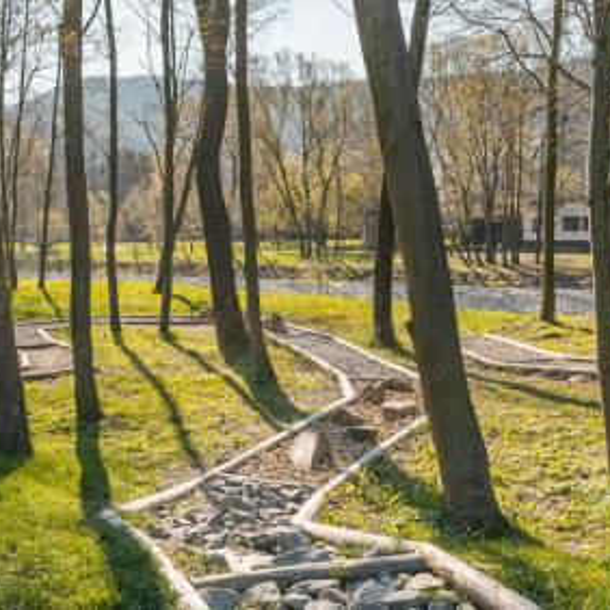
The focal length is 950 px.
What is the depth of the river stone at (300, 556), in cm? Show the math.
Opposite edges: (274, 560), (332, 553)
Real size: about 32.0 cm
Size in the image = sqrt((332 - 274)^2 + (560 - 553)^2) = 58 px
Distance = focal length * real size / size in the image = 950 * 32.0 / 58 = 524.1 cm
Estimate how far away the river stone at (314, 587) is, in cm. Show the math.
Opposite edges: (288, 588), (340, 587)
Real size: about 25.6 cm
Size in the image = sqrt((340 - 288)^2 + (588 - 587)^2) = 52 px
Distance = focal length * real size / size in the image = 950 * 25.6 / 52 = 467.7 cm
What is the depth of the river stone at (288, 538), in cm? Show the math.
Opposite edges: (274, 539), (311, 539)
Real size: about 22.5 cm
Size in the image = 311 - 274 = 37 px
Distance = focal length * real size / size in the image = 950 * 22.5 / 37 = 577.7 cm
